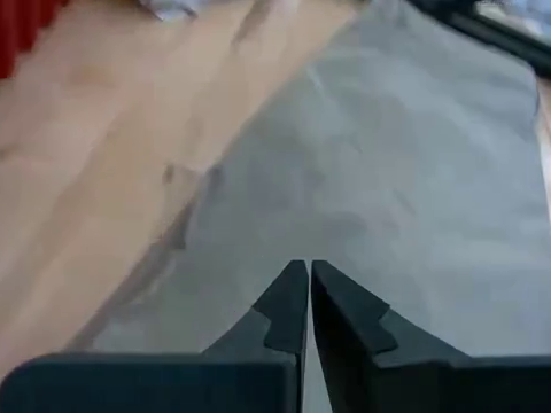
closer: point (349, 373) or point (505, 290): point (349, 373)
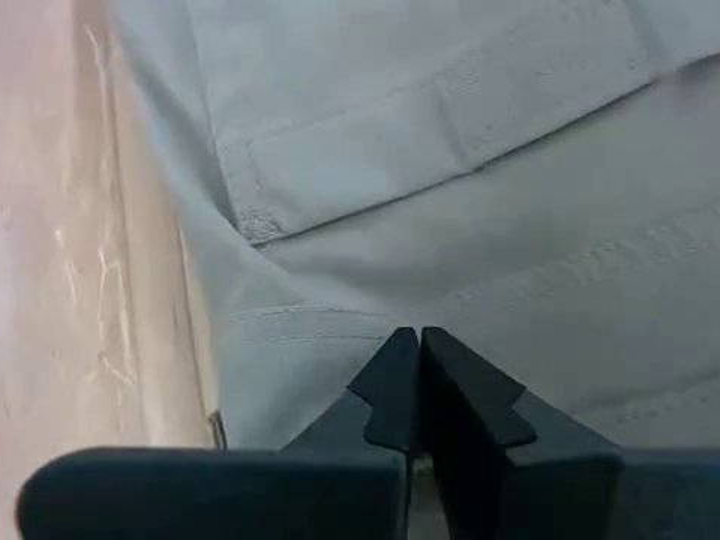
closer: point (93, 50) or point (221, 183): point (221, 183)
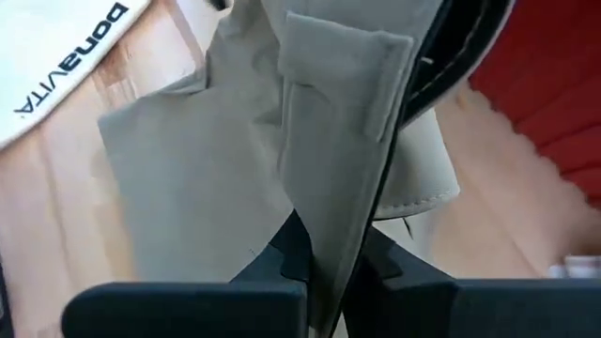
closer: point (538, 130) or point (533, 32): point (533, 32)
